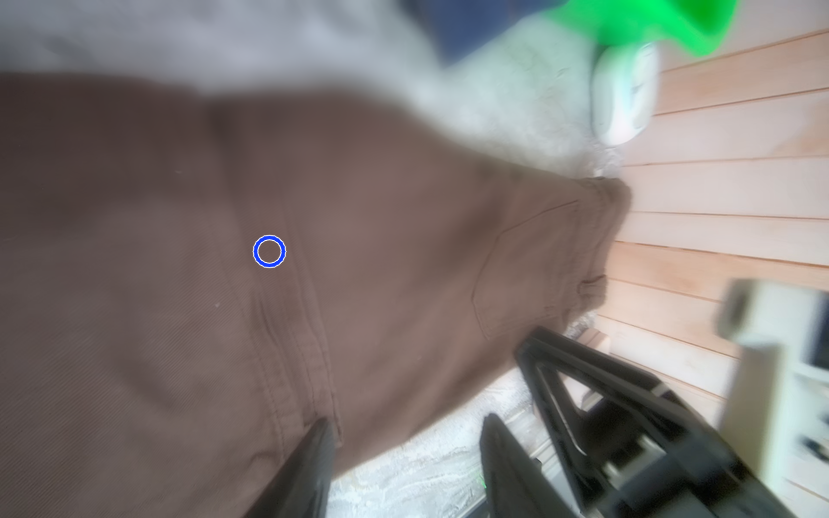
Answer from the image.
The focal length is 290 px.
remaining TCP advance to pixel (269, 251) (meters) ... 0.092
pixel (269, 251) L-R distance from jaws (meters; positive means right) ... -0.076
